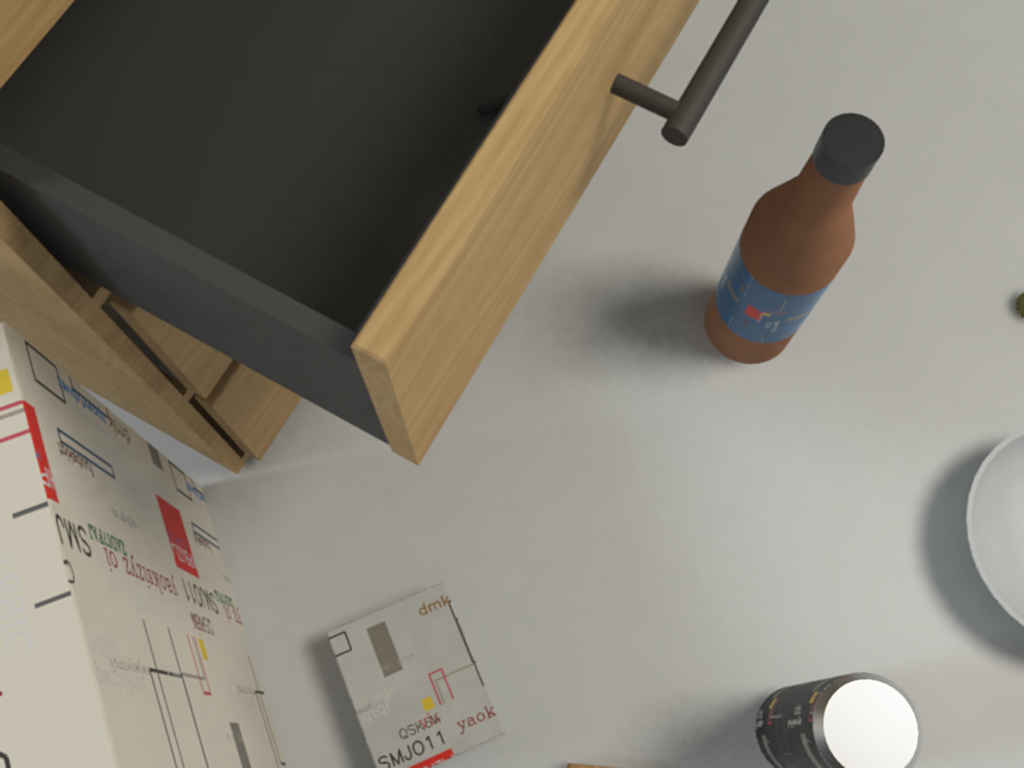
quick q: the bottle @ (793, 245) under 1 m from the cam? True or false?
=> true
How far into the scene is the box @ (415, 682), counting from the camera, in meters?
=> 0.614 m
How far from the camera would you say the can @ (840, 724) is, in meters?
=> 0.507 m
Estimate how far from the lens point (422, 761) is. Use meters.
=> 0.600 m
Let me know the depth of point (89, 299). Use meters.
=> 0.431 m
Which object lies further away from the lens, point (280, 619) or point (37, 571)?
=> point (280, 619)
